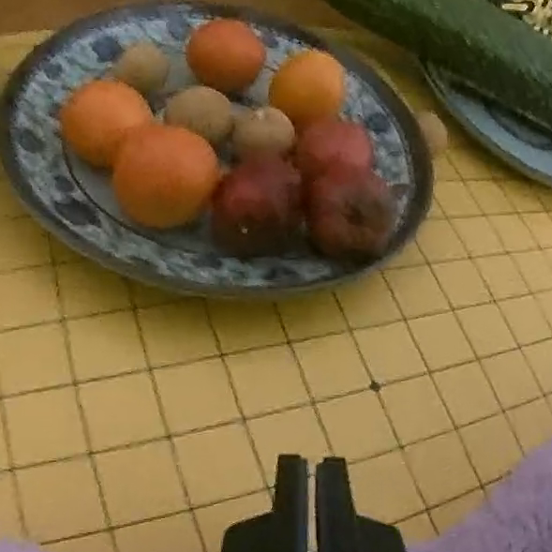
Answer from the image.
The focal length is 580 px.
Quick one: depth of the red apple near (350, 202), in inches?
Somewhere near 7.2 inches.
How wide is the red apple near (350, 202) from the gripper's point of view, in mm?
My estimate is 30 millimeters.
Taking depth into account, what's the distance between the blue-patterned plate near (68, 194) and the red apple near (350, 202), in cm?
It comes to 9.8 centimeters.
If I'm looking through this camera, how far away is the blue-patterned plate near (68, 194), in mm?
I'd say 187 millimeters.
